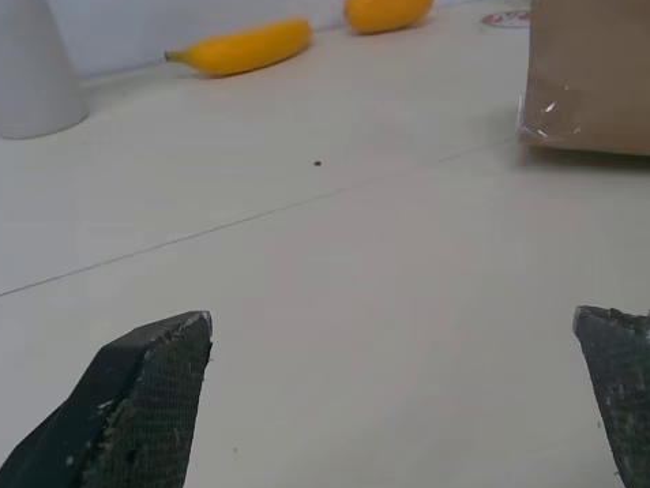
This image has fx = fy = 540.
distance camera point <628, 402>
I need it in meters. 0.079m
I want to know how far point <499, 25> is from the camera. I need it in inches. 24.6in
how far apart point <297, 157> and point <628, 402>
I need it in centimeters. 30.4cm
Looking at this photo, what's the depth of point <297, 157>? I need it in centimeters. 36.5cm
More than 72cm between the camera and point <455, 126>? No
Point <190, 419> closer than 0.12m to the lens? Yes
